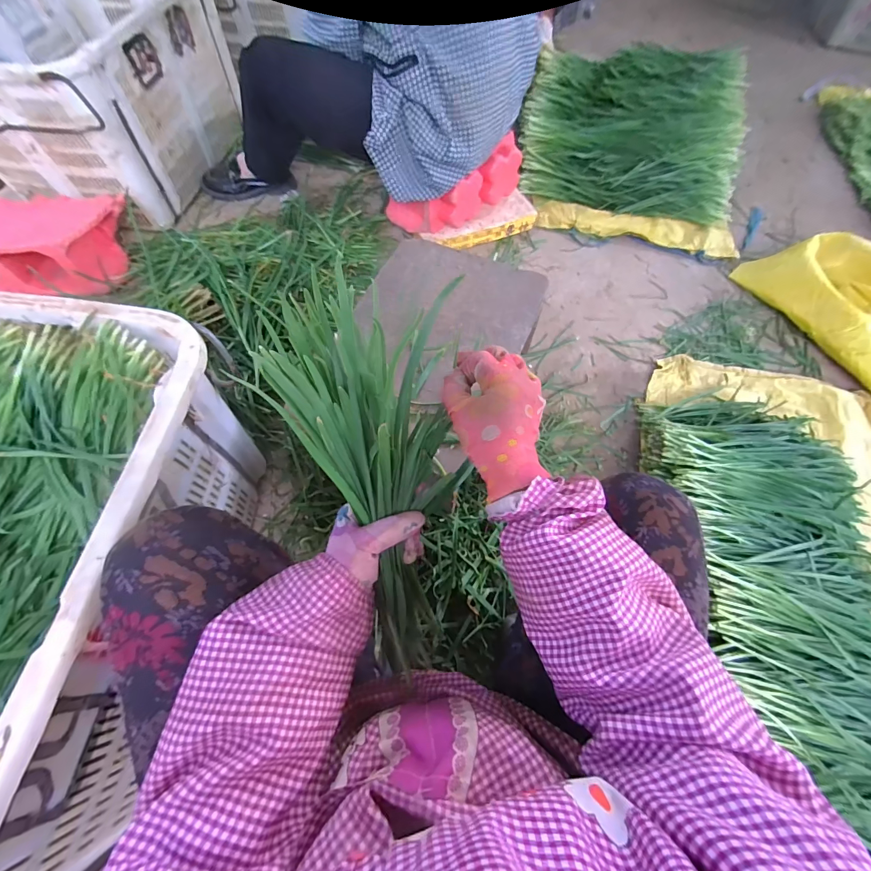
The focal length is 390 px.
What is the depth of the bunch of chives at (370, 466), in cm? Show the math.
Edges: (349, 288), (380, 659)
Real size ≈ 34.6 cm
Size in pixels = √((380 − 349)² + (659 − 288)²) = 372 px
Depth = focal length × real size ÷ size in pixels = 390 × 34.6 ÷ 372 = 36.3 cm
